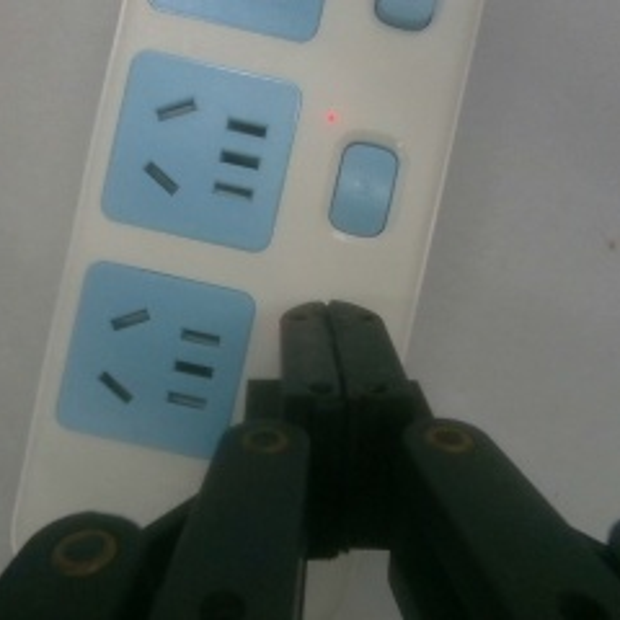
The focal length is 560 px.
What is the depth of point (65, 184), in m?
0.139
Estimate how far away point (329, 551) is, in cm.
8.1
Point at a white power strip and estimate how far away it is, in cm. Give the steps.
Location: (277, 112)
Opposite edges: (74, 236), (415, 309)
Size in the image = sqrt((415 - 74)^2 + (309 - 236)^2) = 349 px
True size: about 6.9 cm
Distance = focal length * true size / size in the image = 560 * 6.9 / 349 = 11.1 cm
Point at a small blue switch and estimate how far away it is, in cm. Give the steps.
Location: (357, 210)
Opposite edges: (355, 233), (374, 144)
Size in the image = sqrt((374 - 355)^2 + (233 - 144)^2) = 91 px
True size: about 1.8 cm
Distance = focal length * true size / size in the image = 560 * 1.8 / 91 = 11.1 cm
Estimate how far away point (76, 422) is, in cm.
11.0
